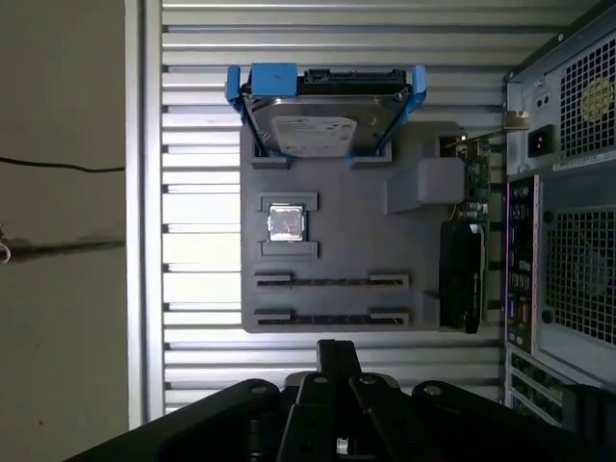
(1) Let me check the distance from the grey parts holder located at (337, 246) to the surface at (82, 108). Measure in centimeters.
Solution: about 116 centimeters
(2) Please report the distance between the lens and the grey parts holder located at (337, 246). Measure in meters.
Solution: about 0.37 meters
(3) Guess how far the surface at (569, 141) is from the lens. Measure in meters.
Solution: about 0.30 meters
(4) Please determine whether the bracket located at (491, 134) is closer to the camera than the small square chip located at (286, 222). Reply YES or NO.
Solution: YES
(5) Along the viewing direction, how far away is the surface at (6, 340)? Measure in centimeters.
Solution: about 118 centimeters
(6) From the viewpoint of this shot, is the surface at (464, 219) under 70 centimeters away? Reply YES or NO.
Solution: YES
